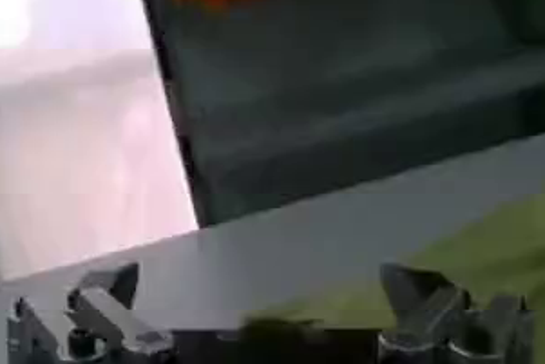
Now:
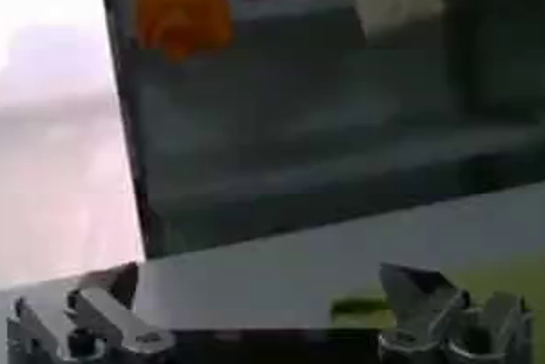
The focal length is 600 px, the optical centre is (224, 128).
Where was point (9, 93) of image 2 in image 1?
[44, 60]
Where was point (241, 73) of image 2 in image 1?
[277, 19]
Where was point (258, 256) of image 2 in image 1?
[327, 215]
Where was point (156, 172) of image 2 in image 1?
[200, 129]
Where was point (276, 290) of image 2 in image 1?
[353, 252]
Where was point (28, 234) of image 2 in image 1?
[76, 198]
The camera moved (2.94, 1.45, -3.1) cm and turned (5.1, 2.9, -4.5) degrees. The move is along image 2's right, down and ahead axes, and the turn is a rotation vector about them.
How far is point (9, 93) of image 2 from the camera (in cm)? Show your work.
In image 1: (44, 60)
Lens distortion: small
With the camera's turn undone = (44, 60) rotated by (-5.1, -2.9, 4.5) degrees = (16, 98)
Parallax in x = 16 - 9 = 7 px, too small to triangulate
Estimated depth: about 170.2 cm
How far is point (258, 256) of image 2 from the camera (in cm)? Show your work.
In image 1: (327, 215)
Lens distortion: small
With the camera's turn undone = (327, 215) rotated by (-5.1, -2.9, 4.5) degrees = (288, 276)
Parallax in x = 288 - 258 = 30 px
Pixels from centre = 288 - 224 = 64 px
Depth = (focal length * move right - pixels from centre * move ahead) / parallax = (600 * 2.94 - 64 * (-3.1)) / 30 = (1764 - (-198.4)) / 30 = 1962.4 / 30 = 65.4 cm
